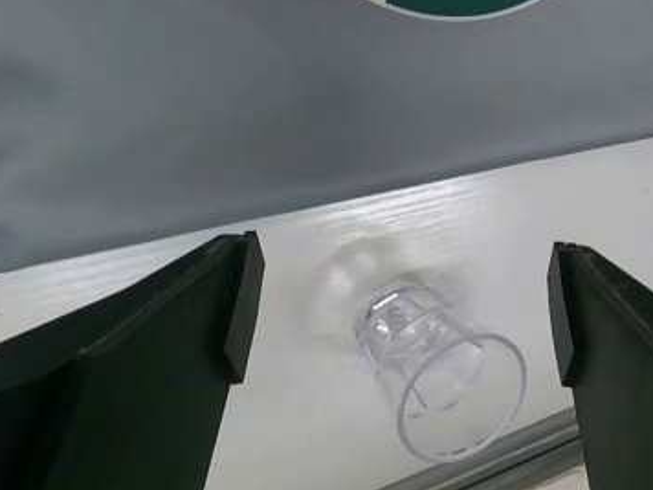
Does the gap between the lens and the surface at (529, 158) exceed 200 mm? Answer in JSON. -> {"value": true}
Checking: how far is the surface at (105, 259) from my camera right now in millimeters? Answer in JSON. -> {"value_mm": 308}
Does the camera see the surface at (586, 83) at a greater distance than the surface at (211, 114)? Answer in JSON. -> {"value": true}
How far apart, point to point, are the surface at (475, 138) and the surface at (105, 259) in millimeters? Answer in JSON. -> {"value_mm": 172}
camera to the surface at (334, 52) distance pls
Measure in millimeters. Answer in JSON. -> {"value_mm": 299}
